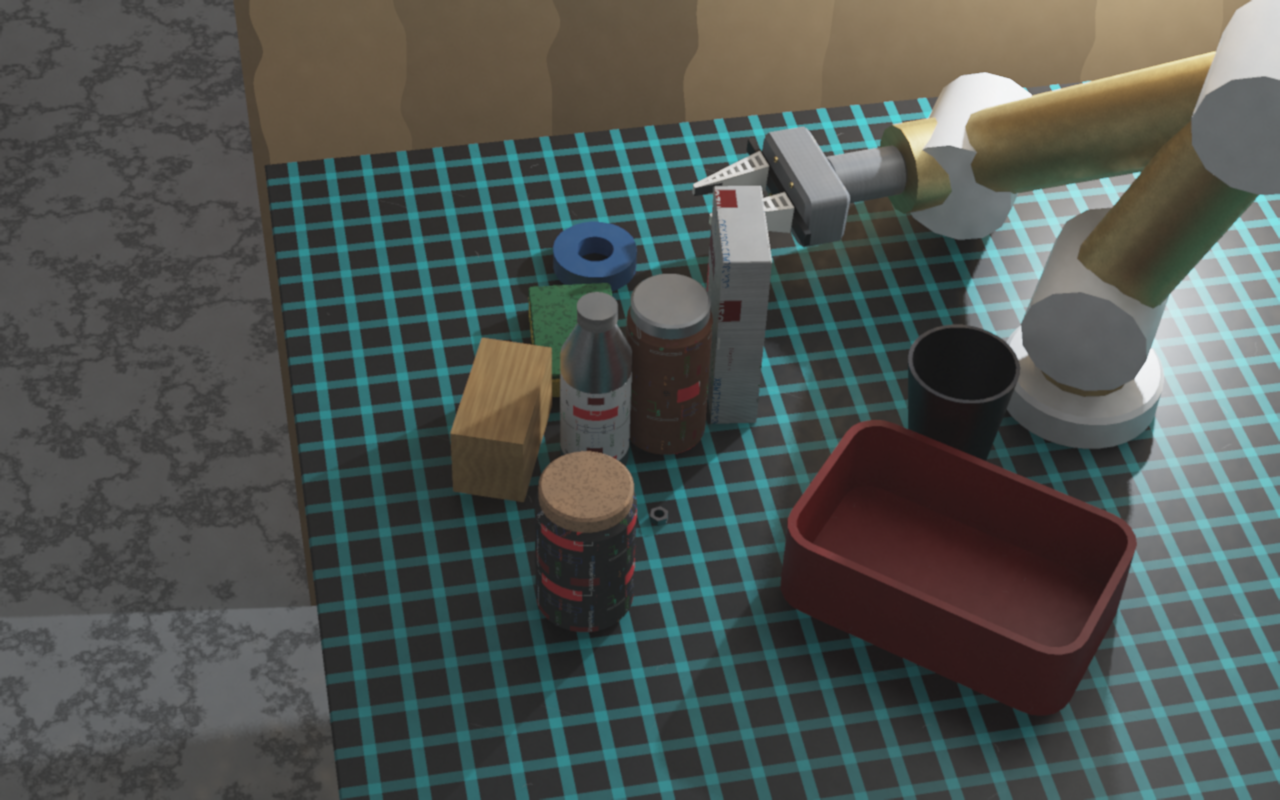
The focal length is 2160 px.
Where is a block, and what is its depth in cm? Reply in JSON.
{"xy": [501, 419], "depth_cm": 163.3}
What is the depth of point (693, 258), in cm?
186.4
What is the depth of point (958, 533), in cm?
164.9
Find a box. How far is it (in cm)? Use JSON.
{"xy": [737, 302], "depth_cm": 163.2}
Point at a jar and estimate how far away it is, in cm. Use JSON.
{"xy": [585, 541], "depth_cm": 149.7}
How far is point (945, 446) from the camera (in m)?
1.619
